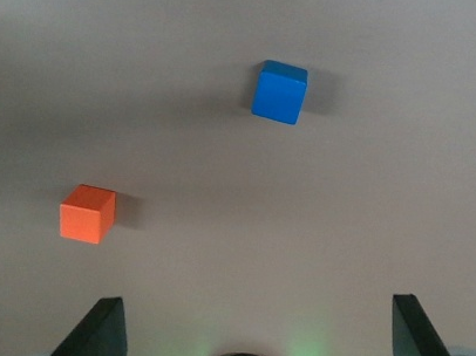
If the arm slides the red block at pixel (89, 209) to the left in the image, does that move it away from or toward the blue block at pixel (281, 83)?
Away from
Would a rightward swipe starting at the red block at pixel (89, 209), as seen by the camera, head toward the blue block at pixel (281, 83)?
Yes
